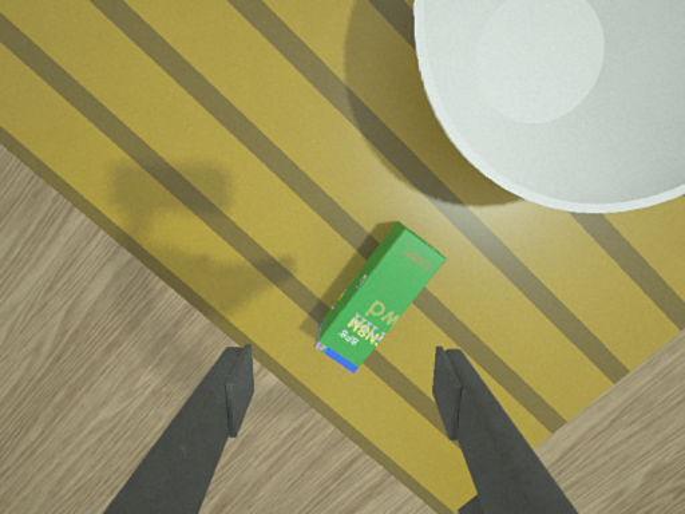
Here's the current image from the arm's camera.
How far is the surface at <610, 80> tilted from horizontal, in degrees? 46 degrees
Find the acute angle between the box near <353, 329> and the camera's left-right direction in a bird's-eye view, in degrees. 54 degrees
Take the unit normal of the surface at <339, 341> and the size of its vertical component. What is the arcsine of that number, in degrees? 90 degrees
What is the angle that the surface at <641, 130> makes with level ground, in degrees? 55 degrees
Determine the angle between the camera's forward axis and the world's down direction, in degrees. 12 degrees
